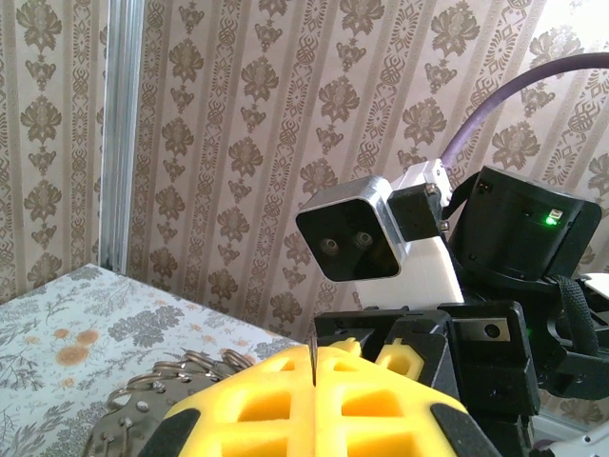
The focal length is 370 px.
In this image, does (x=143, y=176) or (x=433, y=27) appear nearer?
(x=433, y=27)

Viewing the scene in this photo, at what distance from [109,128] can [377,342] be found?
2.327 feet

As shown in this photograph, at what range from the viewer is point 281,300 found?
743mm

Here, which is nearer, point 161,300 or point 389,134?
point 389,134

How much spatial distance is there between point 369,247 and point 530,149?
519 mm

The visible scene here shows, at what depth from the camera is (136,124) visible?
712 millimetres

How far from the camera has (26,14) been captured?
506 mm

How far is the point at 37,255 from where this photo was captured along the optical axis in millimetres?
641

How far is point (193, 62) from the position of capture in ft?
2.127

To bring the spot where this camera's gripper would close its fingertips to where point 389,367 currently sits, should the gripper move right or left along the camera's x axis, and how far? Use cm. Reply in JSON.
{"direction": "right", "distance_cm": 2.9}

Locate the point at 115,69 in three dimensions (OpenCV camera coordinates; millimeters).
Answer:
(-347, -289, 663)

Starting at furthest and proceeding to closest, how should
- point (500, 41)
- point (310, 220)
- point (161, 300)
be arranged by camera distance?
point (161, 300) > point (500, 41) > point (310, 220)

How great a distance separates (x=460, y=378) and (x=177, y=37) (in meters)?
0.693

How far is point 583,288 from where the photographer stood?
27.0 cm

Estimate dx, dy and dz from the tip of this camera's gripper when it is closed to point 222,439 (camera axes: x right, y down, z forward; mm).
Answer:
(-15, -1, -36)

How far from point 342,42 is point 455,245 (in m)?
0.467

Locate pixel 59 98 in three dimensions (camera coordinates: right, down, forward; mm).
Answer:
(-399, -210, 589)

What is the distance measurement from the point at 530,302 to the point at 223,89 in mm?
587

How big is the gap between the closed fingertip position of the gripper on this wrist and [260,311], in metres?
0.693

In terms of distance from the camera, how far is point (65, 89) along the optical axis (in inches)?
23.35

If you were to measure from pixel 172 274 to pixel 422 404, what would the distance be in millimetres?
802

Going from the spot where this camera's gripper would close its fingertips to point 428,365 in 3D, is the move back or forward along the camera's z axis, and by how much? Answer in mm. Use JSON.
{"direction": "forward", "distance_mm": 36}

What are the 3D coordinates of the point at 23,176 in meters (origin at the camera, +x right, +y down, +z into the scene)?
(-0.443, -0.082, 0.571)

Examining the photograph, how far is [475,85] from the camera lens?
0.549 meters

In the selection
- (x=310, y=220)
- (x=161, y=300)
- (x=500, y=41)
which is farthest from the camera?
(x=161, y=300)

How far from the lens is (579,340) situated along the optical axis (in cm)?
21.5

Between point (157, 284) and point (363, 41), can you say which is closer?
point (363, 41)
